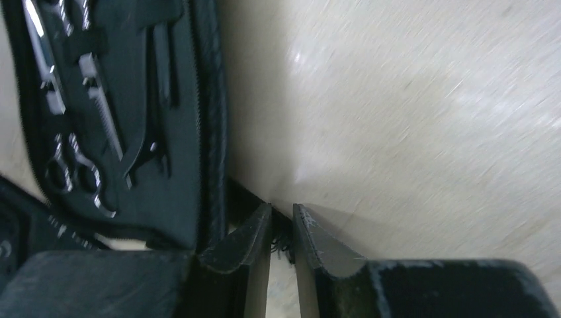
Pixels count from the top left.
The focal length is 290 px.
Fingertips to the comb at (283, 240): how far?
About 0.7in.
